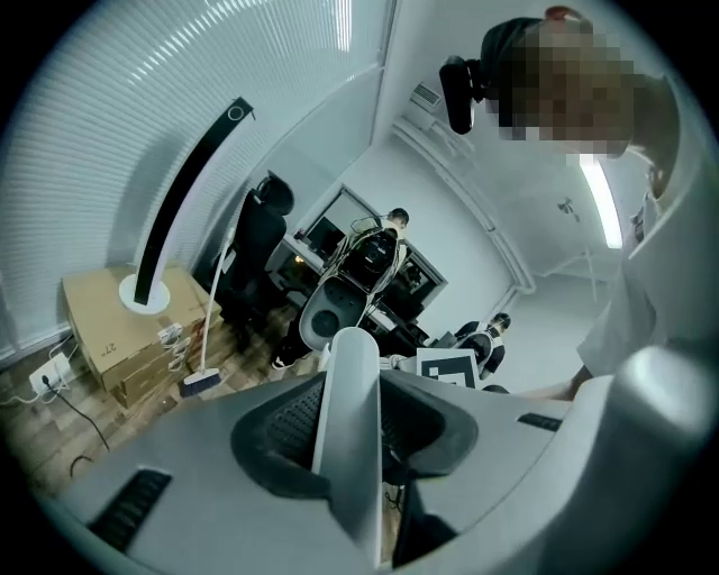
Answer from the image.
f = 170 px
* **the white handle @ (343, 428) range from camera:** 7 centimetres.
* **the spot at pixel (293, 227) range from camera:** 200 centimetres.
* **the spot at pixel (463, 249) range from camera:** 239 centimetres.
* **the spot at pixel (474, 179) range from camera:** 184 centimetres.
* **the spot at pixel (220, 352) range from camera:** 96 centimetres.
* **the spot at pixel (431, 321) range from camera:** 256 centimetres.
